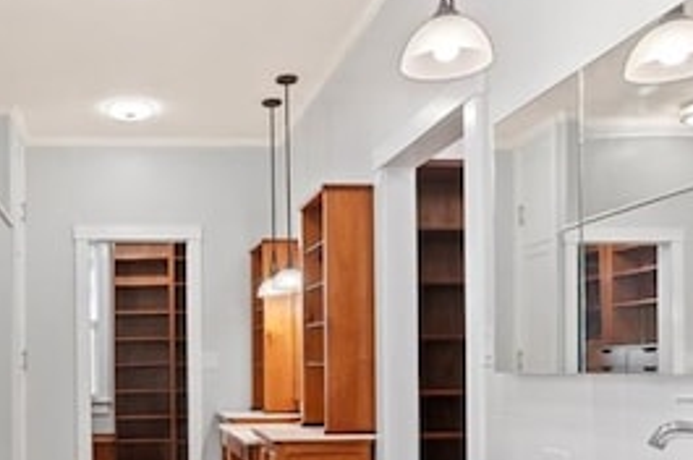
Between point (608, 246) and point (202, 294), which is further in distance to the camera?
point (202, 294)

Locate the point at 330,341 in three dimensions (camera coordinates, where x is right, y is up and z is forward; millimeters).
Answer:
(-83, -543, 4220)

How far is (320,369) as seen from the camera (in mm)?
4699

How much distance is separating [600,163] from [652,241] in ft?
0.93

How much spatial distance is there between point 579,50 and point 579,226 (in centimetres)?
47

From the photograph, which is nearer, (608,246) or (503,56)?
(608,246)

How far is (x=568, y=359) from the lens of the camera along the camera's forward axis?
237 cm

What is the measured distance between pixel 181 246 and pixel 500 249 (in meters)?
6.27

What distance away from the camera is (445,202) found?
4982 mm

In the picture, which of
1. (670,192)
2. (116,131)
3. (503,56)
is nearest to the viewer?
(670,192)

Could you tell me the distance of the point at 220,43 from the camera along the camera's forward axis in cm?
467

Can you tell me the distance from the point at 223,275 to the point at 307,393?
185cm

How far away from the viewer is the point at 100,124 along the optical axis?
5900 mm

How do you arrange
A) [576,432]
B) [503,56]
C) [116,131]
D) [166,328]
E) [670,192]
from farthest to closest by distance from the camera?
[166,328] → [116,131] → [503,56] → [576,432] → [670,192]

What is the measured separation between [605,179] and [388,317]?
1.96m

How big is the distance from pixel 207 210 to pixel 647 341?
4.66m

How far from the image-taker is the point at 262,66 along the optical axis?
506cm

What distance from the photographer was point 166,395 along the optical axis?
8.46 metres

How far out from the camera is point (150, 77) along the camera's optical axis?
5084 mm

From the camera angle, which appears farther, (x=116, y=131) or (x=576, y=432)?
(x=116, y=131)

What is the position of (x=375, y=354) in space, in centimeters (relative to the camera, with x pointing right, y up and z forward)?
(13, -60, 419)

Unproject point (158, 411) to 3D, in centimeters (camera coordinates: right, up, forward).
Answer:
(-189, -183, 844)

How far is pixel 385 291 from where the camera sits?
4.12 meters
